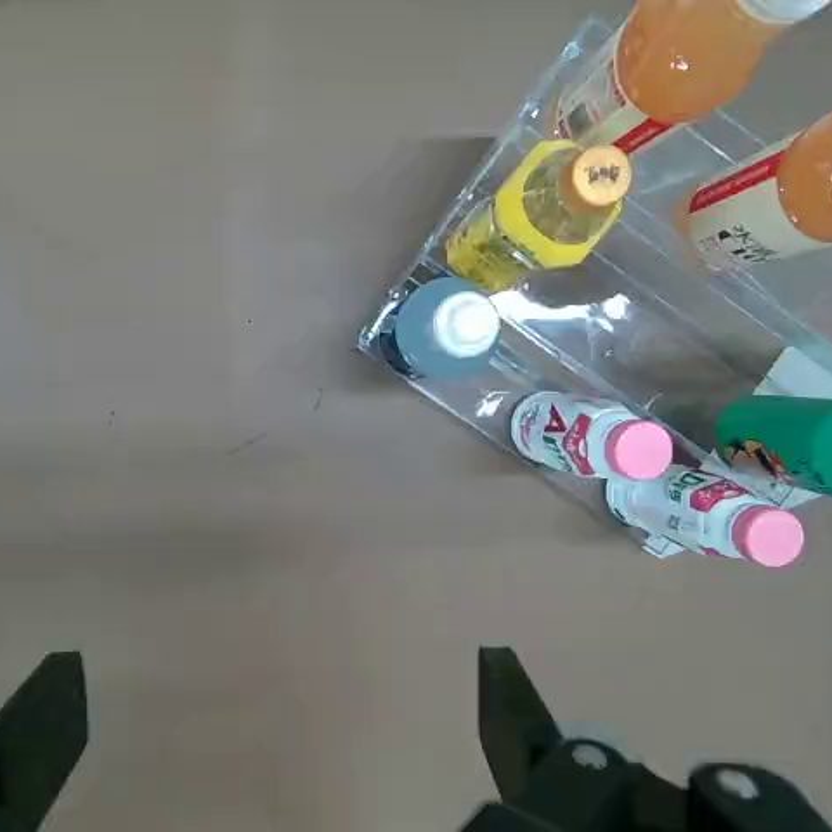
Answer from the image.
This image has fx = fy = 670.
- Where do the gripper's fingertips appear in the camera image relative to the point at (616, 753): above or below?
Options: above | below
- above
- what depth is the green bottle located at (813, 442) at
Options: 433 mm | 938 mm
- 433 mm
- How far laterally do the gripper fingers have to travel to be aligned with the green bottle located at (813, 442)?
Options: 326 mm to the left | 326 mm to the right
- 326 mm to the right
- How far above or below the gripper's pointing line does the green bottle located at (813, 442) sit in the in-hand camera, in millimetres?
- 7 mm up
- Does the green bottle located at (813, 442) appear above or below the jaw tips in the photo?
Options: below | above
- above
